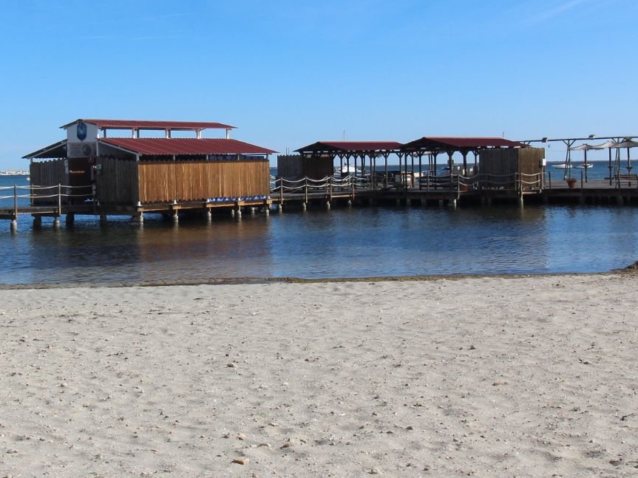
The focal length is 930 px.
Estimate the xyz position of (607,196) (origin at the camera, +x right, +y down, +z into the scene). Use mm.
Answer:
(14680, -2335, 51552)

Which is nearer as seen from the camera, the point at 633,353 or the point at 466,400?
the point at 466,400

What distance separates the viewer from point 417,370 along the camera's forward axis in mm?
8879

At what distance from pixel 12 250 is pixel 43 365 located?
836 inches

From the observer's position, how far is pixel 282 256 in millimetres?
26503

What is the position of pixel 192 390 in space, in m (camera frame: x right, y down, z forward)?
(-1.09, 1.30, 8.09)

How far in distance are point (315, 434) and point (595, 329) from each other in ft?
17.2

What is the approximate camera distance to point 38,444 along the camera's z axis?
6.44 meters

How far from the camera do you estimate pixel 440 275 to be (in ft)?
67.6

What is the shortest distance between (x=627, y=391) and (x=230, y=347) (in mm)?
3937

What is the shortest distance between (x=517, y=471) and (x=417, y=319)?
6.02 m

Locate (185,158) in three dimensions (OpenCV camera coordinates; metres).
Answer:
(-5.67, -3.40, 39.30)

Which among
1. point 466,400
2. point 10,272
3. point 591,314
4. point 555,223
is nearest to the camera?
point 466,400

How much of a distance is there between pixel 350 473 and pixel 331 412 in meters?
1.42

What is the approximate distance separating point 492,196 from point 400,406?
43.6m

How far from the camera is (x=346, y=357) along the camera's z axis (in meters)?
9.47

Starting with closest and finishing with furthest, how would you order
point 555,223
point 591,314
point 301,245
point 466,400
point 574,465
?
point 574,465, point 466,400, point 591,314, point 301,245, point 555,223

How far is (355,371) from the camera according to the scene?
347 inches

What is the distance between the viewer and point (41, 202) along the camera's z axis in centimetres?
3863

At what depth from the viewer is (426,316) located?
12297 millimetres

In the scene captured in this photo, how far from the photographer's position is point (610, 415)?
7346mm

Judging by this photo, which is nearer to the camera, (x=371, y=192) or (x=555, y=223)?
(x=555, y=223)

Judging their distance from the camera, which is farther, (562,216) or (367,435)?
(562,216)
